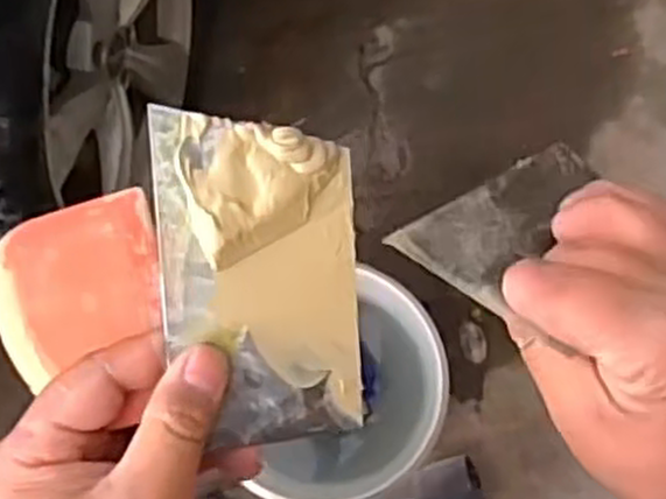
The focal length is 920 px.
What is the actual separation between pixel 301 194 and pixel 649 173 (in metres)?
1.298

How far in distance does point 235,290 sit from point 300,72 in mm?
1363

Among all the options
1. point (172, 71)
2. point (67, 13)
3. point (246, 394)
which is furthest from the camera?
point (172, 71)

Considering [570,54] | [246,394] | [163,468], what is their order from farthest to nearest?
[570,54]
[246,394]
[163,468]

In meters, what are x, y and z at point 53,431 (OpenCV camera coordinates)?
(-0.098, 0.064, 0.327)

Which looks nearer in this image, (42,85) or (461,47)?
(42,85)

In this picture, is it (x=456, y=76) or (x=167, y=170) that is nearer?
(x=167, y=170)

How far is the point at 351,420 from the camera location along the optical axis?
1.214 ft

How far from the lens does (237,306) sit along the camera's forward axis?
353mm

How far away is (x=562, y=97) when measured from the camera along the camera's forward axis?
5.257ft

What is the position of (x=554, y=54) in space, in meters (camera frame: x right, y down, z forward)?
(0.390, -0.344, 1.607)

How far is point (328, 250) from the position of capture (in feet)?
1.182

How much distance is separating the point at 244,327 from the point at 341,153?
0.077 metres

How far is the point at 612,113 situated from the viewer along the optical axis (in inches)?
60.92

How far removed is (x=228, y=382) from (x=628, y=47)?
1366mm

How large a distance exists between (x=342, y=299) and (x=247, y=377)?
0.157 feet

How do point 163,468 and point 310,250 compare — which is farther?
point 310,250

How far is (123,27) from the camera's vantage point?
125.0cm

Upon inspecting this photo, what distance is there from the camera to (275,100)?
1.647m

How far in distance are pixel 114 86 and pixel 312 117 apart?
52.8 cm

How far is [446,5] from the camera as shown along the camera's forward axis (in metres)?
1.692

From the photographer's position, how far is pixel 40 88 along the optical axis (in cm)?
97.8

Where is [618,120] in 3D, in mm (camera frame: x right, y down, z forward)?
(485, -219, 1544)
